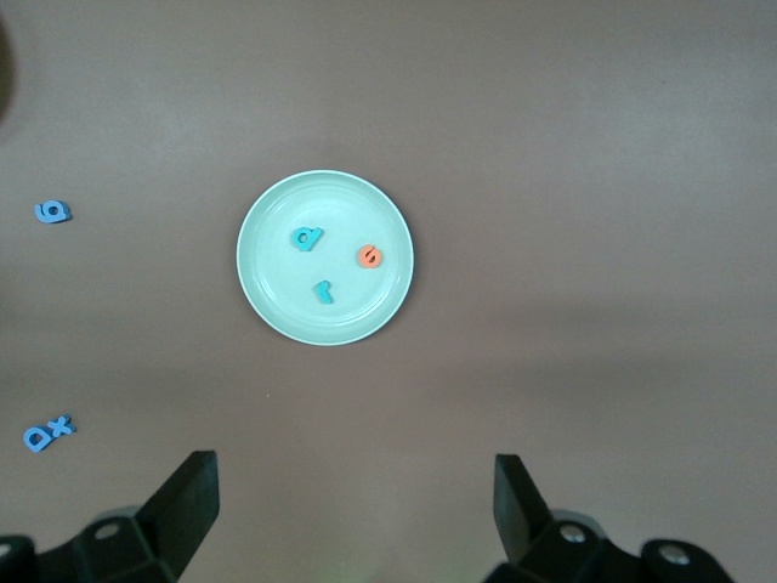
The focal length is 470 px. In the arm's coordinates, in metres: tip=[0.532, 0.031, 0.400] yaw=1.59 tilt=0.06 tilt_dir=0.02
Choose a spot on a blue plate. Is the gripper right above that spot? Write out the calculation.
Blue plate: at (306, 284)
Spot straight below the gripper: (379, 287)
Error right in the picture ≈ -0.085 m
Error up in the picture ≈ 0.004 m
Picture right, in the arm's axes = (cos(yaw), sin(yaw)) = (cos(1.59), sin(1.59)) = (-0.019, 1.000)
Picture up, in the arm's axes = (-sin(yaw), cos(yaw)) = (-1.000, -0.019)
Move = error right × picture right + error up × picture up = -0.085 × (-0.019, 1.000) + 0.004 × (-1.000, -0.019) = (-0.002, -0.085) m
Goal = tip + move = (0.532, 0.031) + (-0.002, -0.085) = (0.530, -0.054) m
Length of the move = √((-0.002)² + (-0.085)²) = 0.085 m
Lined up (within 0.02 m)? 0.085 ≥ 0.02, so no
